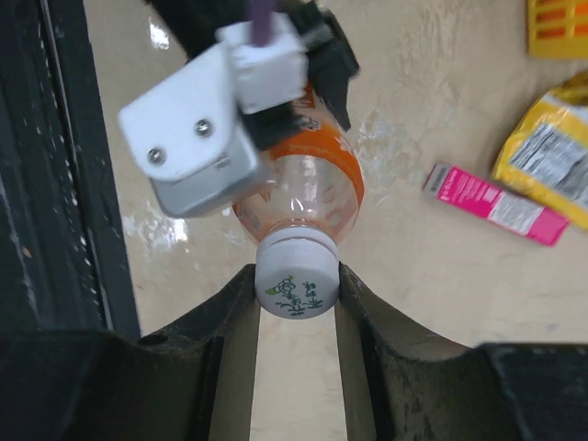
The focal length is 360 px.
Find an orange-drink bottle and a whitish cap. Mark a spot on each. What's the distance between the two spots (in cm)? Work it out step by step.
Orange-drink bottle: at (318, 189), depth: about 14.2 cm
Whitish cap: at (297, 276), depth: about 11.9 cm
Difference across the image: about 3.2 cm
Depth difference = 14.2 - 11.9 = 2.3 cm
Straight-line distance = sqrt(difference across the image^2 + depth difference^2) = sqrt(3.2^2 + 2.3^2) = 3.9 cm
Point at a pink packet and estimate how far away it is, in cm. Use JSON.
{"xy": [496, 205], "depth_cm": 37.7}
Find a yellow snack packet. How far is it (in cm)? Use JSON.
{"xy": [551, 156], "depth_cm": 36.7}
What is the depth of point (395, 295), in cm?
43.5
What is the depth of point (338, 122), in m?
0.19
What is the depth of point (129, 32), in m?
0.32
